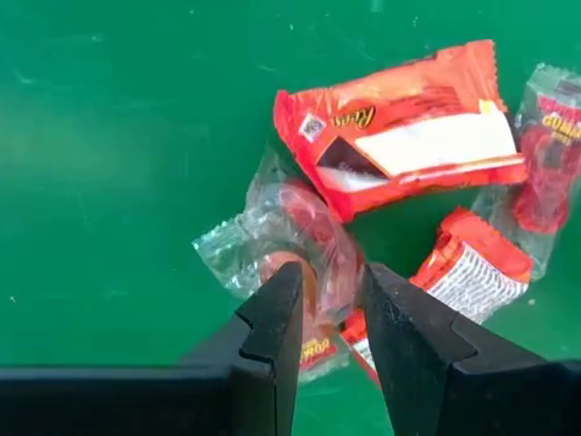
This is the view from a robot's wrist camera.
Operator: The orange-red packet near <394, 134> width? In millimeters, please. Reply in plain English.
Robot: The orange-red packet near <394, 134> is roughly 46 mm across.
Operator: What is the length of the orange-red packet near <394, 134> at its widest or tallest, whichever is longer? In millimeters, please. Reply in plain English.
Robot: Judging from the image, the orange-red packet near <394, 134> is about 78 mm long.
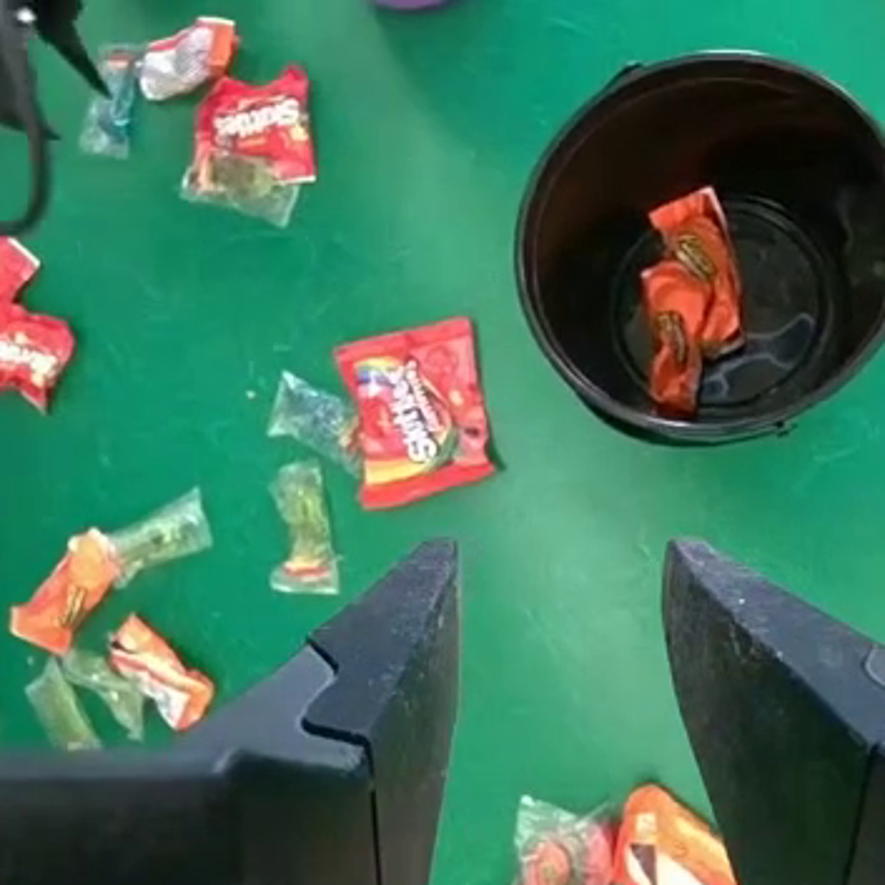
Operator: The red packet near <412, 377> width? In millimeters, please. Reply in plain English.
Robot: The red packet near <412, 377> is roughly 69 mm across.
